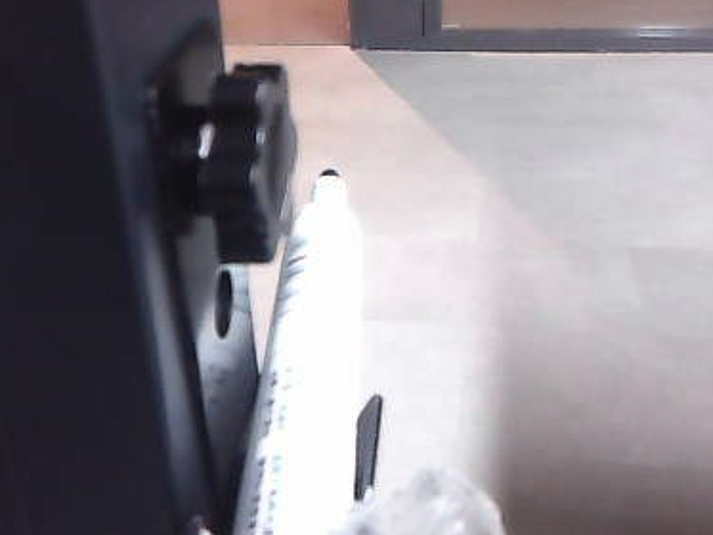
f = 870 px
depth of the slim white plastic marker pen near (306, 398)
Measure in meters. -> Roughly 0.12 meters
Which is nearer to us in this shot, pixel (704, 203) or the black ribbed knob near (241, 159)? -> The black ribbed knob near (241, 159)
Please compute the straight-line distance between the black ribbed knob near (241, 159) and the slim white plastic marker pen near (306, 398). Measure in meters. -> Roughly 0.04 meters
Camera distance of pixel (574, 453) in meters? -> Roughly 1.28 meters
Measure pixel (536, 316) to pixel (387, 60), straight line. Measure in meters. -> Roughly 1.45 meters
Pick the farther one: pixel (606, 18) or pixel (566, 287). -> Pixel (606, 18)
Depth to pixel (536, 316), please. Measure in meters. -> Roughly 1.57 meters
